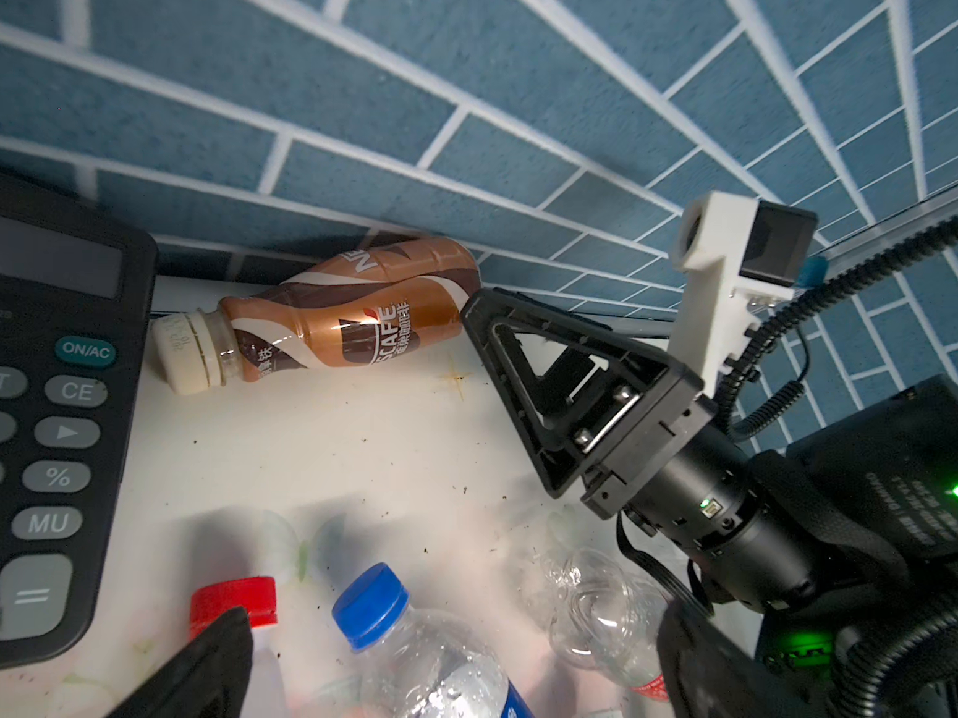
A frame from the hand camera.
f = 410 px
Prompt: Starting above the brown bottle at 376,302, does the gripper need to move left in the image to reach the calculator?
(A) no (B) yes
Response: B

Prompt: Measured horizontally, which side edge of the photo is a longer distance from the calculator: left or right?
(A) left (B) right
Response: B

